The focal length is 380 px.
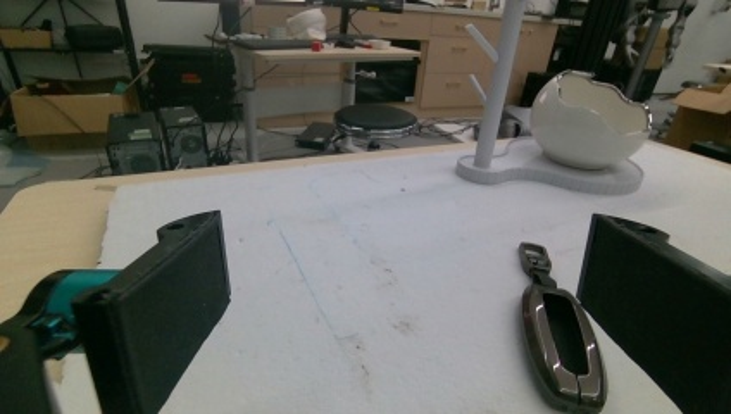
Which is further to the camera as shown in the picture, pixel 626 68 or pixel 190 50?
pixel 626 68

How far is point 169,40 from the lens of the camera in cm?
269.8

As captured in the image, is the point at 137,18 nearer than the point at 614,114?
No

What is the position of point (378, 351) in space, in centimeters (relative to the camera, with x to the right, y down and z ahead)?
(0.7, 8.3, 21.4)

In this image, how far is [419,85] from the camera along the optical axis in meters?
2.784

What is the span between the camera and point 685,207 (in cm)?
42.2

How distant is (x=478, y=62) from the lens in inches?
113.14

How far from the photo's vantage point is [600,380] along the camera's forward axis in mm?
191

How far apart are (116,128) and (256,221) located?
136.6 centimetres

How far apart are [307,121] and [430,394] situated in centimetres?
206.2

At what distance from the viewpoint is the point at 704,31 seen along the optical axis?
3.298m

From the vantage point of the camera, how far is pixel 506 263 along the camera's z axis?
301 mm

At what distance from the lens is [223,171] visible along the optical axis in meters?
0.433

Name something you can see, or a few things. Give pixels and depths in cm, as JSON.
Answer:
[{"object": "key fob", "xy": [562, 342], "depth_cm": 21.1}]

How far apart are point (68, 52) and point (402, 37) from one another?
2.115m

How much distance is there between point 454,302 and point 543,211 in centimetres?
19.1

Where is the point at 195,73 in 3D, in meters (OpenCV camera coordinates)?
(-1.099, -0.864, 2.405)

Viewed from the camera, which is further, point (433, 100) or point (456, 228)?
point (433, 100)
